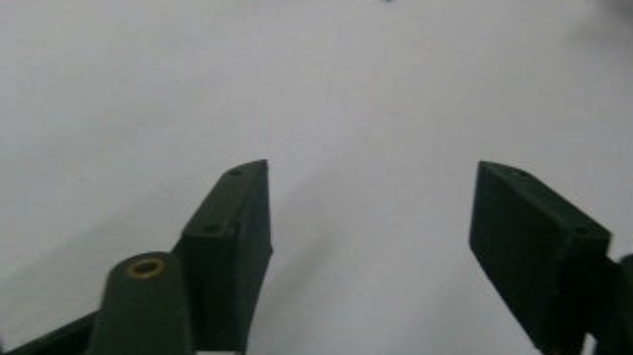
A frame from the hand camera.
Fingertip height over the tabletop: 4.7 cm.
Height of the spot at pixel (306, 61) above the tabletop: 0.0 cm.
